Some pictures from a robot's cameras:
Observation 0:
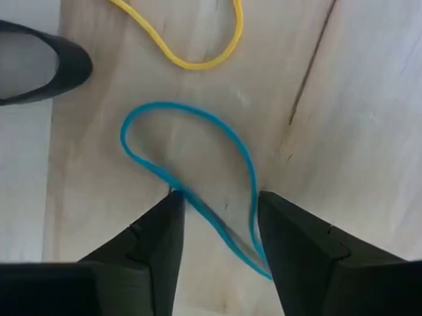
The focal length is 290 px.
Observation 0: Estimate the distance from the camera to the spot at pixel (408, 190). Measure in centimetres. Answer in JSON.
{"value_cm": 10.2}
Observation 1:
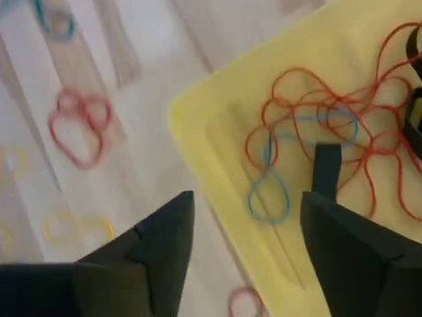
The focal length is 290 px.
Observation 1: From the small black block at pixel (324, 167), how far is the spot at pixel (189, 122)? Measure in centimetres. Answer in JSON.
{"value_cm": 12.6}
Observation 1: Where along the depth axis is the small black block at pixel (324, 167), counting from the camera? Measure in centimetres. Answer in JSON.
{"value_cm": 22.2}
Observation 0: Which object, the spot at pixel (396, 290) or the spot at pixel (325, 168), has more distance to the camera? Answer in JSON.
{"value": "spot at pixel (325, 168)"}
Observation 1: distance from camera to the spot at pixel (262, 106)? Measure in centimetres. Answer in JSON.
{"value_cm": 25.4}
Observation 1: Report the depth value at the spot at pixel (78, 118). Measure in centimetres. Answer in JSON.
{"value_cm": 29.8}
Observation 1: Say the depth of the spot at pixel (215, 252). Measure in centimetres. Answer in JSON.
{"value_cm": 25.7}
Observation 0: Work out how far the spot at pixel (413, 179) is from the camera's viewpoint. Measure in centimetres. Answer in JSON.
{"value_cm": 10.0}
